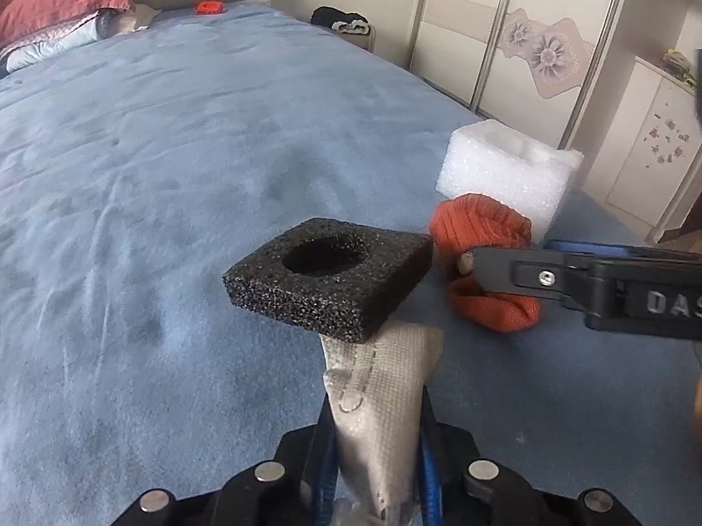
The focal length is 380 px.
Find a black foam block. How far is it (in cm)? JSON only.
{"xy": [328, 288], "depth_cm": 12.8}
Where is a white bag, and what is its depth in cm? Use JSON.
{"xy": [381, 406], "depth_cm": 9.8}
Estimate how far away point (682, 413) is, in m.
0.158
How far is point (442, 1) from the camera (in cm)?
153.9
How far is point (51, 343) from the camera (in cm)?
13.4
